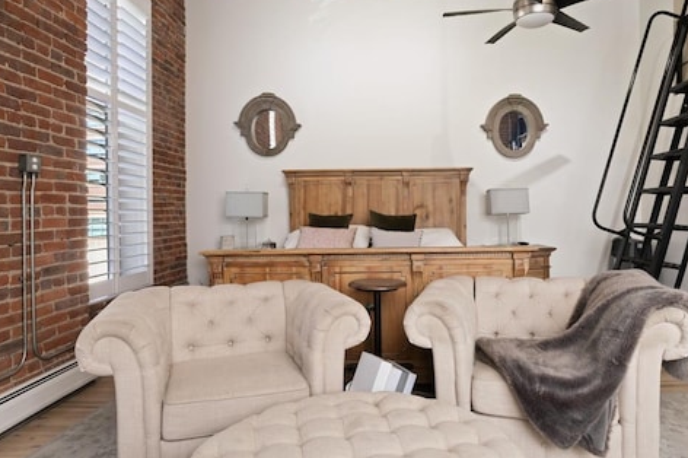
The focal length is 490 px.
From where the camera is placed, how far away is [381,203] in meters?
5.32

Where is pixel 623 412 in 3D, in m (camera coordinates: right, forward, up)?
(1.19, 2.01, -0.78)

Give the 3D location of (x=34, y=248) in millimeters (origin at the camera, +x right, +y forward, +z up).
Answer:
(-1847, 3070, -116)

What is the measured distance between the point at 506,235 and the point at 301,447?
435 centimetres

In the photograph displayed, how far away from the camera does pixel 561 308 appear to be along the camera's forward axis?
2599 mm

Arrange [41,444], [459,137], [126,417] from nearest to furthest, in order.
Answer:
[126,417]
[41,444]
[459,137]

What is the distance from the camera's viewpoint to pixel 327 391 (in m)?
2.22

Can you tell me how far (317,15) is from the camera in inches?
217

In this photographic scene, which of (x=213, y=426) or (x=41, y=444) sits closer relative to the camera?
(x=213, y=426)

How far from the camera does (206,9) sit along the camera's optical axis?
222 inches

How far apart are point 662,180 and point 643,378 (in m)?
2.88

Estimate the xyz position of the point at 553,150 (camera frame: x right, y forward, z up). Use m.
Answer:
(2.38, 5.38, 0.89)

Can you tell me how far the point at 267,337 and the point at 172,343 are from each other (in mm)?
476

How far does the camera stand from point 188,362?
8.29 feet

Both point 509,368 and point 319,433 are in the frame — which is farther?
point 509,368

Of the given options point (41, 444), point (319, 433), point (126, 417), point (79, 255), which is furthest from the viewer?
point (79, 255)

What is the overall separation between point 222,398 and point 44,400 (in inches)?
67.7

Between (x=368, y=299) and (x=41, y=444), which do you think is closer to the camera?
(x=41, y=444)

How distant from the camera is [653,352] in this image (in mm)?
1968

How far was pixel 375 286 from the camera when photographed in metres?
3.19

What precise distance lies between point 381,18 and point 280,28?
1145 millimetres

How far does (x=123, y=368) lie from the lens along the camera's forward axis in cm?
201

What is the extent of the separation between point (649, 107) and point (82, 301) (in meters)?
5.72
